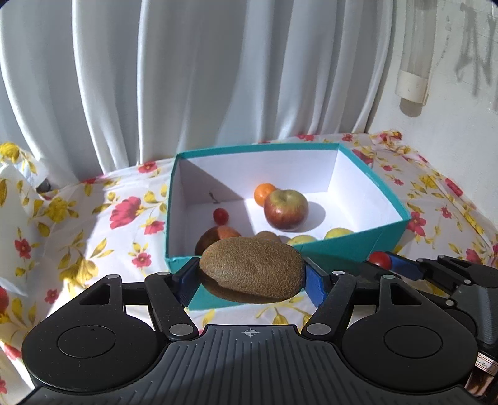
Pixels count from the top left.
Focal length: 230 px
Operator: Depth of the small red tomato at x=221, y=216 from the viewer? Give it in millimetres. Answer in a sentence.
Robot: The estimated depth of the small red tomato at x=221, y=216 from the camera is 374 millimetres.
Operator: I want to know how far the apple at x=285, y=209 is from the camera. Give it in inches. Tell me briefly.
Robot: The depth of the apple at x=285, y=209 is 13.1 inches.
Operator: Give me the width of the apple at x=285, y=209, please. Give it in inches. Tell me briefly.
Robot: The apple at x=285, y=209 has a width of 2.7 inches.
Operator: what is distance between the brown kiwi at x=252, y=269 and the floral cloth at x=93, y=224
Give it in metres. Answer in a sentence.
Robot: Measured point to point, the brown kiwi at x=252, y=269 and the floral cloth at x=93, y=224 are 0.394 metres apart.
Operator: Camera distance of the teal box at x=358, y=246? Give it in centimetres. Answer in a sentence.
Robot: The teal box at x=358, y=246 has a depth from the camera of 23.9 centimetres.
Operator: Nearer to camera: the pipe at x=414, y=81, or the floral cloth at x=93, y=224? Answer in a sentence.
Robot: Between the pipe at x=414, y=81 and the floral cloth at x=93, y=224, the one closer to the camera is the floral cloth.
